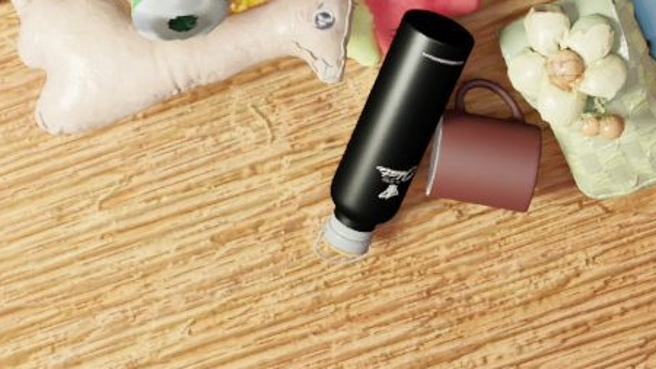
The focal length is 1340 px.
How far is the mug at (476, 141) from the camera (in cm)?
110.8
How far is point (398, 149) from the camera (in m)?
1.06
